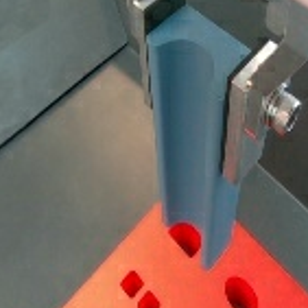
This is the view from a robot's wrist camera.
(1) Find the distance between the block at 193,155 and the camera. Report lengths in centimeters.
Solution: ~16.5 centimeters
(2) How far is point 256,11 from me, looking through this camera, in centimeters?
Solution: ~35.9 centimeters
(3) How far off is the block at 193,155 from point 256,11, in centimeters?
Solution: ~24.1 centimeters
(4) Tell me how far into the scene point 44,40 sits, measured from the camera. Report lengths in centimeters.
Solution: ~53.3 centimeters
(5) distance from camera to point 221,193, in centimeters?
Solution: ~15.1 centimeters
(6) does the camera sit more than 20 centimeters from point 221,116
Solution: No
